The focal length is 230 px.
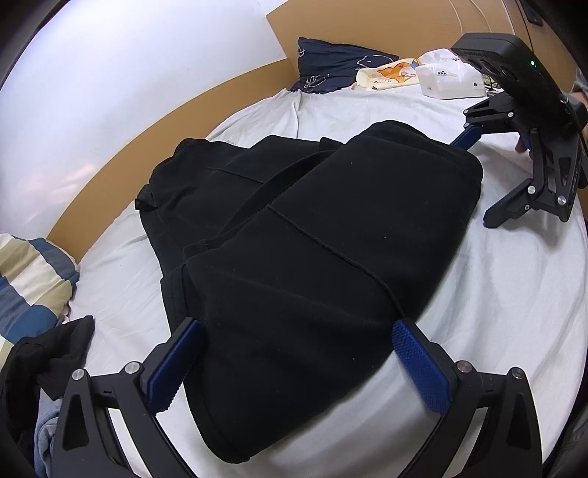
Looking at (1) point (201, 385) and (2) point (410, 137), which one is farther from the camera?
(2) point (410, 137)

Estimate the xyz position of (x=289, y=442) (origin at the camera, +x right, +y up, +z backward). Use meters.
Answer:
(-0.003, -0.097, -0.082)

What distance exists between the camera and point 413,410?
0.072m

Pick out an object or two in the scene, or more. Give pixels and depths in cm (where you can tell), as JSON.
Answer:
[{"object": "navy pillow", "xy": [338, 62], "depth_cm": 70.6}, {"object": "headboard", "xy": [154, 146], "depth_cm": 72.1}, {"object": "tissue pack", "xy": [448, 78]}]

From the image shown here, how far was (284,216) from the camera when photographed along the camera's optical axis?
0.412 ft

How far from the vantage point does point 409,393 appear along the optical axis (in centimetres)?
7.8

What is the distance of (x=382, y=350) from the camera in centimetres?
9.6

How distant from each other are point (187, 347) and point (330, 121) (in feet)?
1.370

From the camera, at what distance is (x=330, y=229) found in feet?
0.378

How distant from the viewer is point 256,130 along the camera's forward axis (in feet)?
1.841

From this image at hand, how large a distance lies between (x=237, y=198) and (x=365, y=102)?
39.3 cm

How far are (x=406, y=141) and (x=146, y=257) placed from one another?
35.2 cm

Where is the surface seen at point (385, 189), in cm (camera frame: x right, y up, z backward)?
(5.3, 3.6, -12.2)

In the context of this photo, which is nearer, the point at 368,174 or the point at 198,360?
the point at 198,360

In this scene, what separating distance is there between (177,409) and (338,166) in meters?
0.197

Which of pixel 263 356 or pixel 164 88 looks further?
pixel 164 88

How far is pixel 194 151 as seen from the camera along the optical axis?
35.8cm

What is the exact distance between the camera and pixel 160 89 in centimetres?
63.5
